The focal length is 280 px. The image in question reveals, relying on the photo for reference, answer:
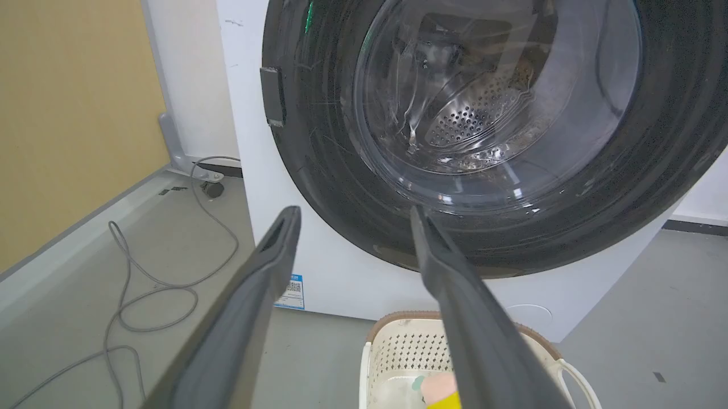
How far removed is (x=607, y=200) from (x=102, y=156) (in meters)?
1.07

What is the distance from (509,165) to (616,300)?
603mm

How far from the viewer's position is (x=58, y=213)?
63.2 centimetres

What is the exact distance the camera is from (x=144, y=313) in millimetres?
583

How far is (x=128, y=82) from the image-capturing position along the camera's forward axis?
0.76 m

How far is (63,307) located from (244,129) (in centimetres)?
64.0

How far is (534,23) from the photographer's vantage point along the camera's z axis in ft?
0.98

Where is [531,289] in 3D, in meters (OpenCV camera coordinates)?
(0.288, 0.155, 0.465)

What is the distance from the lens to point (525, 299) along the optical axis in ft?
1.57

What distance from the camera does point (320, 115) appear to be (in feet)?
1.08

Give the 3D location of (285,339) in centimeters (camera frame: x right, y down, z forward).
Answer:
(-15.2, 28.3, 55.6)

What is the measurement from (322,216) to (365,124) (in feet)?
0.45

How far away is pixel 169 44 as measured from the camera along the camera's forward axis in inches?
32.41

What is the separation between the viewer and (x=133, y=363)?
0.50m

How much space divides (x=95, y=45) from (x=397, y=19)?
0.80 metres

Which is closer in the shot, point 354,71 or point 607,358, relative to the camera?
point 354,71

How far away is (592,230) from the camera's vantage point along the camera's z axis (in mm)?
340

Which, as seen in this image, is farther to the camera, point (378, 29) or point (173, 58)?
point (173, 58)

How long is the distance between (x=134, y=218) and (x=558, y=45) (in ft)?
3.56

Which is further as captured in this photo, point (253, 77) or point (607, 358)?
point (607, 358)

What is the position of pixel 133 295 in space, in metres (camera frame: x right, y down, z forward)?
(-0.517, 0.221, 0.616)

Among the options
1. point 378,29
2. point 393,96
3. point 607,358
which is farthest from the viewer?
point 607,358

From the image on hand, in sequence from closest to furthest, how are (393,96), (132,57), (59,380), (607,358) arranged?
(393,96) < (59,380) < (607,358) < (132,57)
